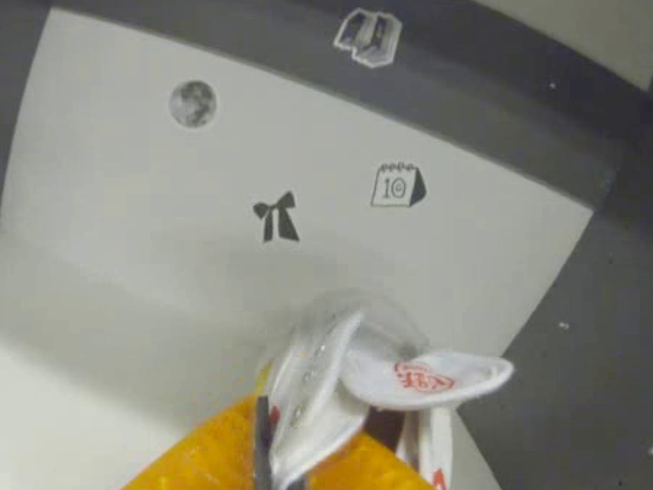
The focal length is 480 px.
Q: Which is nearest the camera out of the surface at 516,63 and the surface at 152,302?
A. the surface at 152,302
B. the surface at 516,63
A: B
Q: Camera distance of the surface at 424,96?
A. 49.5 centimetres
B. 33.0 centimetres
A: B
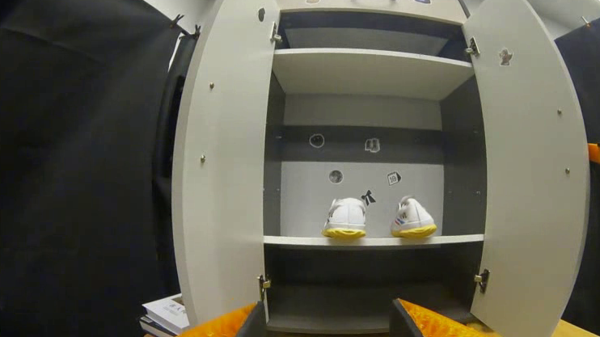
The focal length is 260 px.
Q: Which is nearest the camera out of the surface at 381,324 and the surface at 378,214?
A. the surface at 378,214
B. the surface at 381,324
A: B
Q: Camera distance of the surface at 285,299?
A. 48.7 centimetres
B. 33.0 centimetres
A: A
